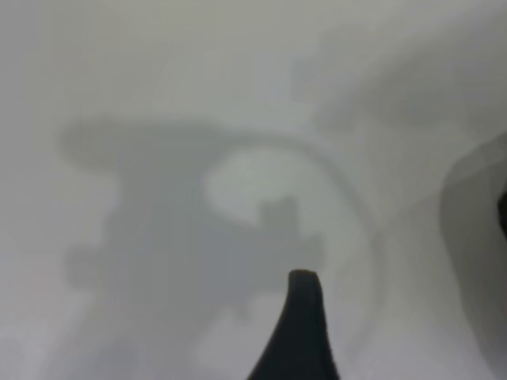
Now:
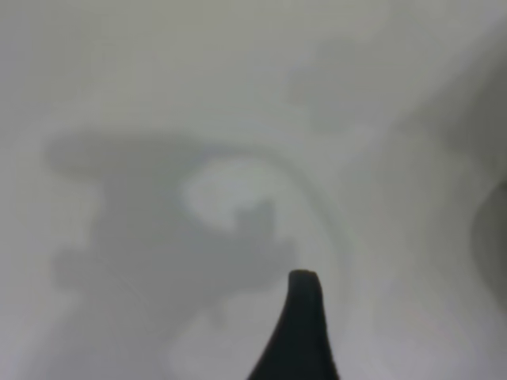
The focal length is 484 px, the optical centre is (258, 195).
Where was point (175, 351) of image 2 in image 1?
[196, 353]
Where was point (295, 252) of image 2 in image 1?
[321, 248]
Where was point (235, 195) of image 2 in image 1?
[257, 188]
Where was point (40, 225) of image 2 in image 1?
[54, 221]
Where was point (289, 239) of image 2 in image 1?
[315, 234]
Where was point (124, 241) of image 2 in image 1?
[141, 238]
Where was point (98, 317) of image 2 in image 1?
[115, 317]
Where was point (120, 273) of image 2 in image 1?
[137, 271]
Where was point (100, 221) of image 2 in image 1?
[115, 216]
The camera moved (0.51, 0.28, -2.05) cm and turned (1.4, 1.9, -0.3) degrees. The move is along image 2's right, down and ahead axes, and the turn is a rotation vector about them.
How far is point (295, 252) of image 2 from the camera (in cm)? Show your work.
Same point in image 1: (321, 248)
Lens distortion: small
Corrected for the turn = (321, 248) rotated by (-1.4, -1.9, 0.3) degrees = (305, 260)
Disparity in x = 305 - 295 = 10 px
Pixels from centre = 305 - 258 = 47 px
Depth = (focal length * move right - pixels from centre * move ahead) / disparity = (484 * 0.51 - 47 * (-2.05)) / 10 = (246.84 - (-96.35)) / 10 = 343.19 / 10 = 34.3 cm
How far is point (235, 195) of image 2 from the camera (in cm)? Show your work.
Same point in image 1: (257, 188)
Lens distortion: small
Corrected for the turn = (257, 188) rotated by (-1.4, -1.9, 0.3) degrees = (241, 200)
Disparity in x = 241 - 235 = 6 px, too small to triangulate
Depth by eye ~ 33.6 cm
